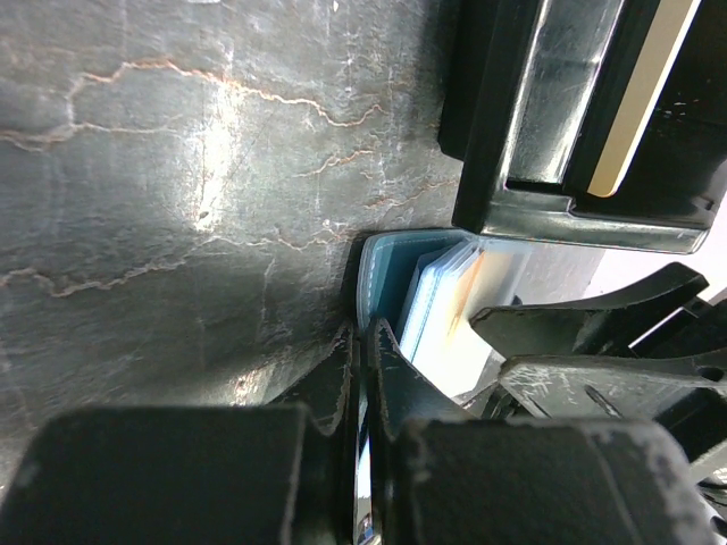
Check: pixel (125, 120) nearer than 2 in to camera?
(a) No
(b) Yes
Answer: a
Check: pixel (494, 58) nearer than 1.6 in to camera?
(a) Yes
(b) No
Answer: b
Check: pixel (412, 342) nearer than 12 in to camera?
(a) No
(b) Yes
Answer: b
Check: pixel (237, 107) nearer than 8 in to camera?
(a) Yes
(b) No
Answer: a
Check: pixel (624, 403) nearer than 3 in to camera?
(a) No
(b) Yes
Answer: a
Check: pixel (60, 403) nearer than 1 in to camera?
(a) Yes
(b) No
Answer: b
